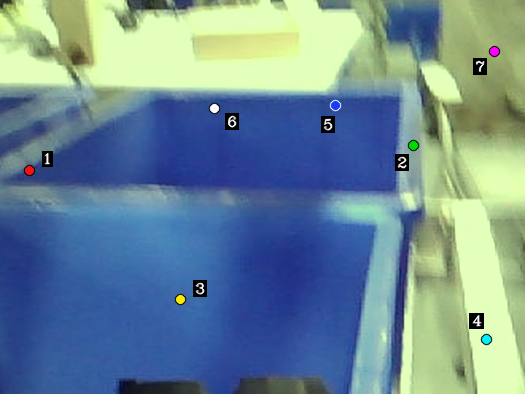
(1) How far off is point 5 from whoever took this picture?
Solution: roughly 90.7 cm
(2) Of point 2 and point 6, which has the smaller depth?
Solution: point 2
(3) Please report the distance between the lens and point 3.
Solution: roughly 55.4 cm
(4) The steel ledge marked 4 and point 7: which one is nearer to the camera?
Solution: the steel ledge marked 4
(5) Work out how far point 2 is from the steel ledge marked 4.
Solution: roughly 18.6 cm
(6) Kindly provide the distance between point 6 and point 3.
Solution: roughly 41.3 cm
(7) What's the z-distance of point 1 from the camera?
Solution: roughly 67.5 cm
